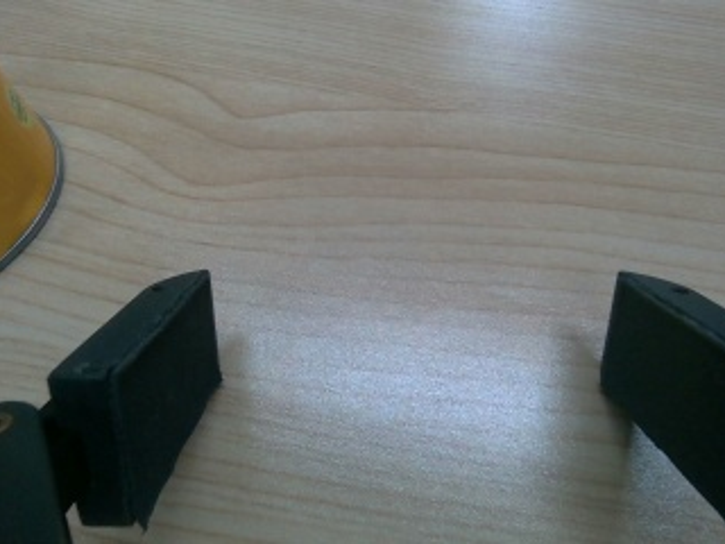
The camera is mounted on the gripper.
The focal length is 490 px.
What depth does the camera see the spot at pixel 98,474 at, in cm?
I'd estimate 6.1 cm.
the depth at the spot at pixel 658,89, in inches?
The camera is 5.6 in from the spot at pixel 658,89.
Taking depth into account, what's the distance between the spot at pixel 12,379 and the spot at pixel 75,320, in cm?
About 1.6 cm.
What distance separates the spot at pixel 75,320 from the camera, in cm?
Somewhere near 10.9 cm.
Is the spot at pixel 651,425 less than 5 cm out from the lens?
No.
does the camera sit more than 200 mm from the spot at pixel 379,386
No.
